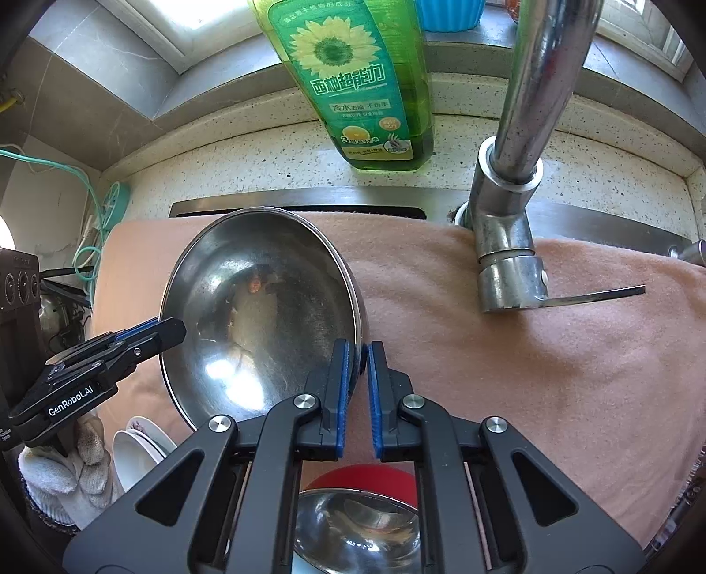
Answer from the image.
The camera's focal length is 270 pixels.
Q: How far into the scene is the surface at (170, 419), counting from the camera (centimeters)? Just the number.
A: 22.0
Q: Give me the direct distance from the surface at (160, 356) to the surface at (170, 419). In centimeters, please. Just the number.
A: 14.9
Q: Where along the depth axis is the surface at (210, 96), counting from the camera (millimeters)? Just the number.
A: 231
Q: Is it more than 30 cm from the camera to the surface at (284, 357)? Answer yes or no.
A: No.
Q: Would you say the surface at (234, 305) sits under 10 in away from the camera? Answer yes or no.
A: Yes.
